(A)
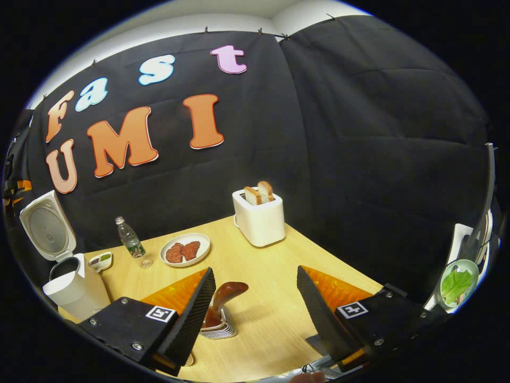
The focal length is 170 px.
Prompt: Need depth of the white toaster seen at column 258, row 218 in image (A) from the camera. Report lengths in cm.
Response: From the look of it, the white toaster seen at column 258, row 218 in image (A) is 49 cm from the camera.

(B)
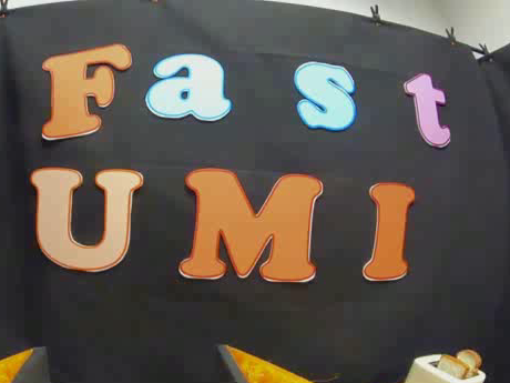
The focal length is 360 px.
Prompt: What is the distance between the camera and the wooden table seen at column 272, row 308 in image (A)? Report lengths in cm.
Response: The camera sees the wooden table seen at column 272, row 308 in image (A) at a depth of 29 cm.

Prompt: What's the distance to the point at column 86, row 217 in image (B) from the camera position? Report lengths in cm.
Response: The depth of the point at column 86, row 217 in image (B) is 84 cm.

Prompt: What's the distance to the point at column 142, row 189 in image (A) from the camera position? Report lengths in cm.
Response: From the look of it, the point at column 142, row 189 in image (A) is 68 cm from the camera.

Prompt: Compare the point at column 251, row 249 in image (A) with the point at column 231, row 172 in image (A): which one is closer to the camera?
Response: In the comparison between the point at column 251, row 249 in image (A) and the point at column 231, row 172 in image (A), the closer to the camera is the point at column 251, row 249 in image (A).

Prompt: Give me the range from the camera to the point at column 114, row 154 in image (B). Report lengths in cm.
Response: From the look of it, the point at column 114, row 154 in image (B) is 87 cm from the camera.

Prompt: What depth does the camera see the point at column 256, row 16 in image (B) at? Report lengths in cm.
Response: From the look of it, the point at column 256, row 16 in image (B) is 102 cm from the camera.

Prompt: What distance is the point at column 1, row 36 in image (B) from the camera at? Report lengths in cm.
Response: The distance from the camera to the point at column 1, row 36 in image (B) is 83 cm.

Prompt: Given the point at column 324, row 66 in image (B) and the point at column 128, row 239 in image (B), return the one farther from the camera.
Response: In terms of distance to the camera, between the point at column 324, row 66 in image (B) and the point at column 128, row 239 in image (B) the larger belongs to the point at column 324, row 66 in image (B).

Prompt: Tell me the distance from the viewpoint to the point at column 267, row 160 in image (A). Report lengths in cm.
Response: The point at column 267, row 160 in image (A) appears at a camera distance of 88 cm.

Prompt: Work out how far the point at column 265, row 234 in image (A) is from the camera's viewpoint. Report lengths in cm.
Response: Looking through the camera, the point at column 265, row 234 in image (A) is about 51 cm away.

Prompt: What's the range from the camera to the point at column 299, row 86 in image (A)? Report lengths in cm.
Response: In camera coordinates, the point at column 299, row 86 in image (A) has a depth of 78 cm.

